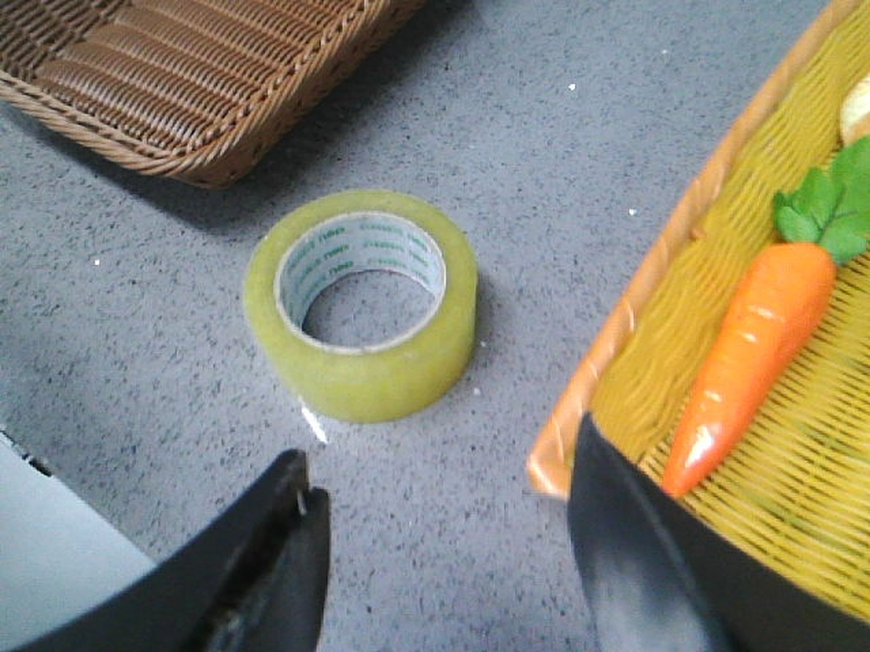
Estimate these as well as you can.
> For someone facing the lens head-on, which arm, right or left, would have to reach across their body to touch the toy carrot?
Right
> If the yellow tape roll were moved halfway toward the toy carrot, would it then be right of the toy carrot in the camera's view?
No
